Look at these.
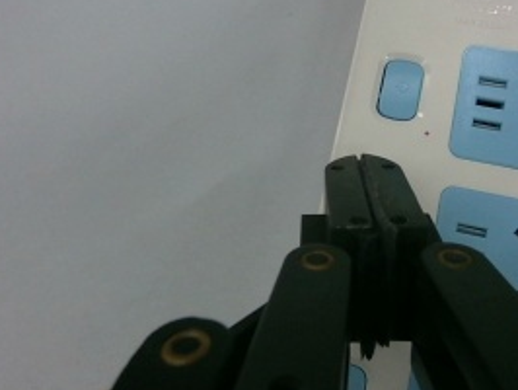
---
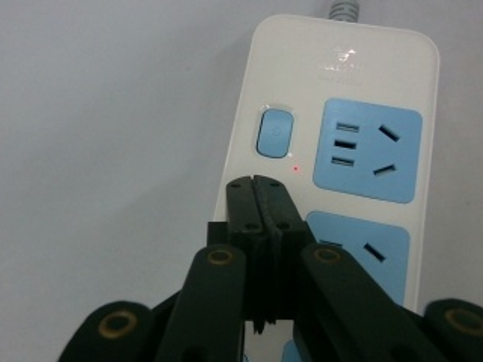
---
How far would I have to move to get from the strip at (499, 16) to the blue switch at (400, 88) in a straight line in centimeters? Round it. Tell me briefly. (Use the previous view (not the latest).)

~4 centimetres

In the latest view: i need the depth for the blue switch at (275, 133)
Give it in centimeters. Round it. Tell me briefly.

About 12 centimetres from the camera.

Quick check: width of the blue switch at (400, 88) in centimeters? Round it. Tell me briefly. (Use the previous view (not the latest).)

Around 1 centimetre across.

